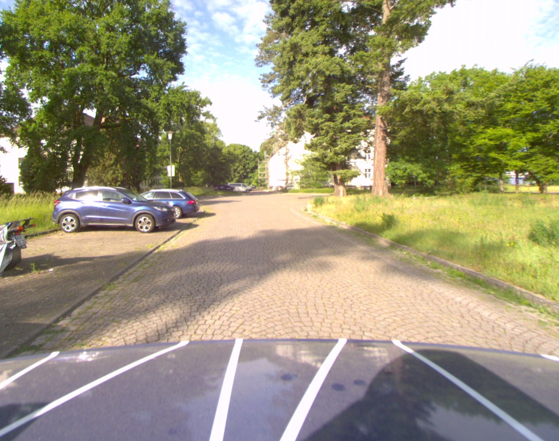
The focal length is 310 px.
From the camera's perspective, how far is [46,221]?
10.3 metres

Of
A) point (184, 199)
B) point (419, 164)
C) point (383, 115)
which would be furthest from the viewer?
point (419, 164)

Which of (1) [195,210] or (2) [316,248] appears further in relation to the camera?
(1) [195,210]

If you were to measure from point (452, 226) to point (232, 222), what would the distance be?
818cm

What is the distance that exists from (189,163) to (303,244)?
63142mm

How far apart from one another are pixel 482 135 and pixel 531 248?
2580cm

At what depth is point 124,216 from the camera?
9845mm

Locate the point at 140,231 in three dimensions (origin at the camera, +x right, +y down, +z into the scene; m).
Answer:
(-4.79, 0.39, 10.03)

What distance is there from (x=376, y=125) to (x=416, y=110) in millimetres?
5708

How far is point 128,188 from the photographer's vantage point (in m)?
53.5

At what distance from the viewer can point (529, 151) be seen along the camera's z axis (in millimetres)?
29068

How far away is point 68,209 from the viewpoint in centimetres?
958

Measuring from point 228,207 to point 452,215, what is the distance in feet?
47.9

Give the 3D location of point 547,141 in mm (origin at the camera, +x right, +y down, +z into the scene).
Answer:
(22599, -7006, 28984)

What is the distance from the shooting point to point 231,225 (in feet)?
41.3

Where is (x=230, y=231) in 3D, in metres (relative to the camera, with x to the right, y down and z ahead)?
(-1.81, 0.39, 10.86)

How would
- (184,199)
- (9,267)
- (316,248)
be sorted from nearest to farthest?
1. (9,267)
2. (316,248)
3. (184,199)

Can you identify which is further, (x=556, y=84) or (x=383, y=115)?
(x=556, y=84)

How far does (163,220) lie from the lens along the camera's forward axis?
402 inches

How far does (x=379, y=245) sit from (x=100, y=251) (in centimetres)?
764

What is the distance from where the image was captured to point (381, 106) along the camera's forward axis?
21.8m

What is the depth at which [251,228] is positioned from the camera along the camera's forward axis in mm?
11728

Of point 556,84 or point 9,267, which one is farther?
point 556,84
